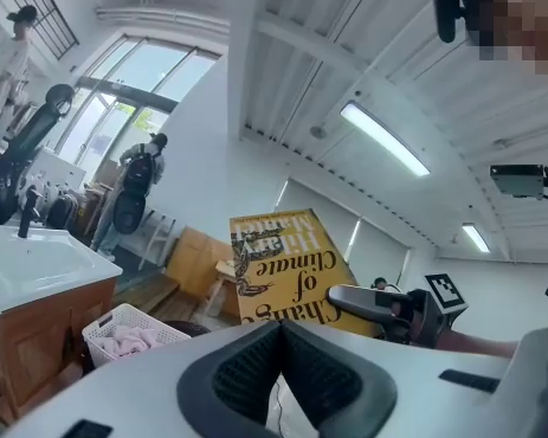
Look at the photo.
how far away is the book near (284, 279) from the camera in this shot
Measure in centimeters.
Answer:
23.4
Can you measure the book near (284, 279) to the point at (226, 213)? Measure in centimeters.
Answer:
281.3
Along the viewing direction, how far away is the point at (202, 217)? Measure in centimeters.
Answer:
281.4
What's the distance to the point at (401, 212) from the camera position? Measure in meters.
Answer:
3.462
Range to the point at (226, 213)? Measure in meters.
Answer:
2.926
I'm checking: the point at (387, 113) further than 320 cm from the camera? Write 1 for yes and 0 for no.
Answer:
0
